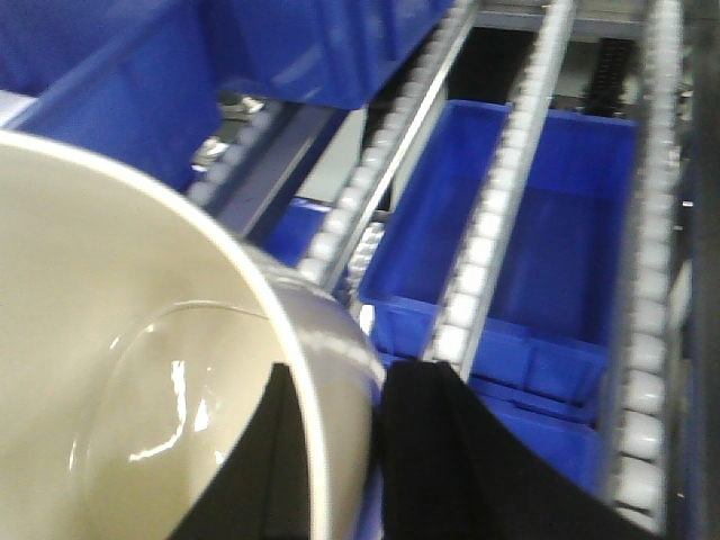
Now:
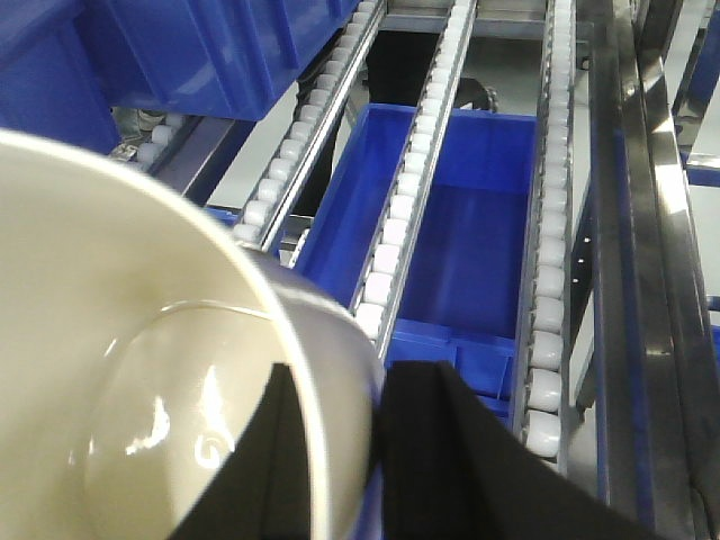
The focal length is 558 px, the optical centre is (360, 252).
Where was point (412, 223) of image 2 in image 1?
[507, 217]
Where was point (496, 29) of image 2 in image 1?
[595, 29]
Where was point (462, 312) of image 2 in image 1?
[536, 314]
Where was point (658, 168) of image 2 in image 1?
out of view
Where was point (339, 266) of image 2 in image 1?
[412, 258]
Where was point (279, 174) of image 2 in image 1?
[373, 163]
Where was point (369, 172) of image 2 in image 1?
[447, 168]
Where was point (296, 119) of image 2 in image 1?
[389, 111]
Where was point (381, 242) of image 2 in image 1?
[474, 235]
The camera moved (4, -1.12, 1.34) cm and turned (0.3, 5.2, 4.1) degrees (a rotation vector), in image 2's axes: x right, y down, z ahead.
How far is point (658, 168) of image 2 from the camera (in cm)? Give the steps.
Match in image 1: out of view, so can't triangulate
Depth by eye ≈ 54.4 cm
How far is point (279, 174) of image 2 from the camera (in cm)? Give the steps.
Match in image 1: (373, 163)
Lens distortion: small
With the camera's turn undone = (373, 163) rotated by (-0.3, -5.2, -4.1) degrees = (316, 167)
Disparity in x = 316 - 279 = 37 px
Pixels from centre = 316 - 360 = -44 px
Depth = (focal length * move right - pixels from centre * move ahead) / disparity = (558 * 4 - (-44) * 1.34) / 37 = (2232 - (-58.96)) / 37 = 2290.96 / 37 = 61.9 cm
